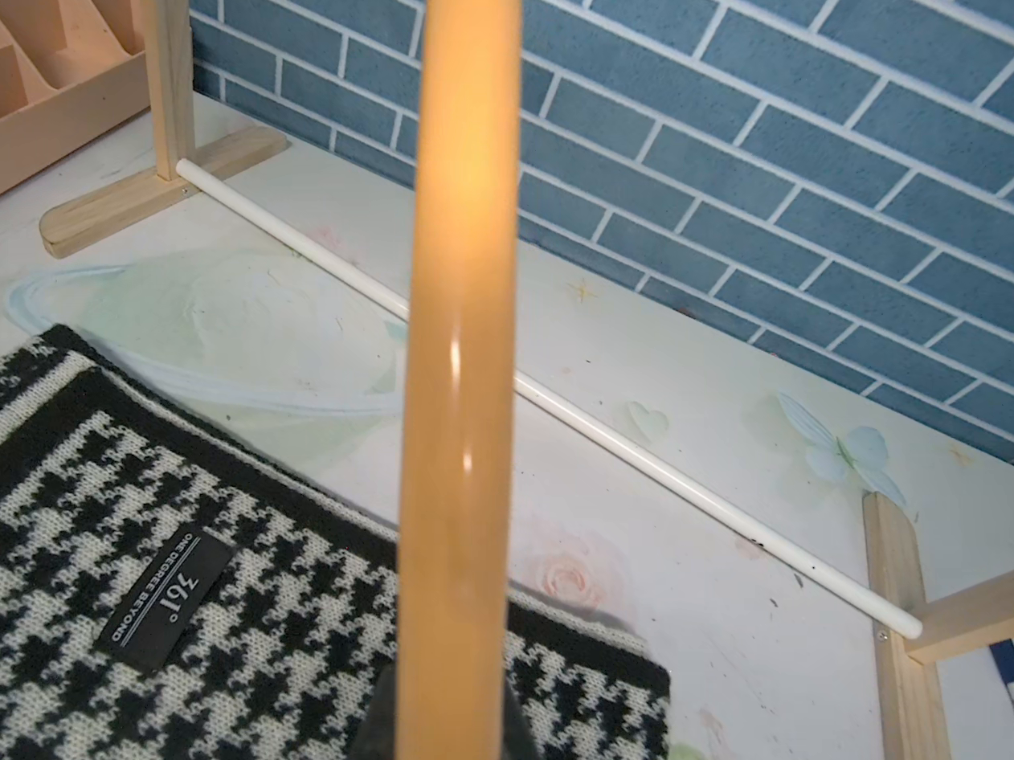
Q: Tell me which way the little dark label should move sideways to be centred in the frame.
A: right
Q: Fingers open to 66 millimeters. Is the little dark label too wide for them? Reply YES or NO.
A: NO
